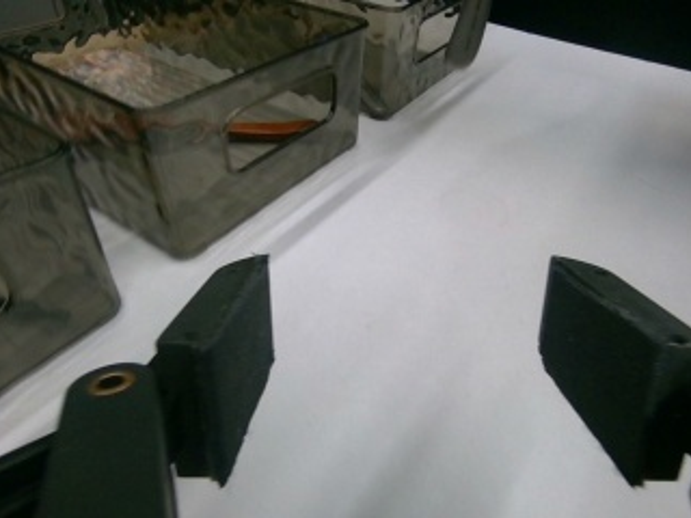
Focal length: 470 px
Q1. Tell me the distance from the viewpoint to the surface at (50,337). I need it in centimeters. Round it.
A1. About 18 cm from the camera.

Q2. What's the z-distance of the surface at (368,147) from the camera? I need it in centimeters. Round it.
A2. Somewhere near 31 cm.

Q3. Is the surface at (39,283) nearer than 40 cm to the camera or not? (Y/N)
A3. Y

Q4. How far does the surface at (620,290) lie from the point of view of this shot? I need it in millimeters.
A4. I'd estimate 80 mm.

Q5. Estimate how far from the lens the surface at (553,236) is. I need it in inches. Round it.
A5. About 10 in from the camera.

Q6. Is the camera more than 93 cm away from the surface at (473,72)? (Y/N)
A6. N

